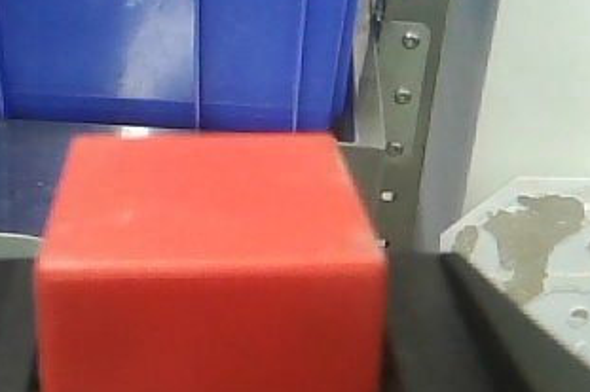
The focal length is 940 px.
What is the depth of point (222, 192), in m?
0.10
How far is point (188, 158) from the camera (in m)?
0.10
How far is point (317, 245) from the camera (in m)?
0.09
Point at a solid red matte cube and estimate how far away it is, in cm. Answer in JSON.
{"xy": [211, 267], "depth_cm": 8.3}
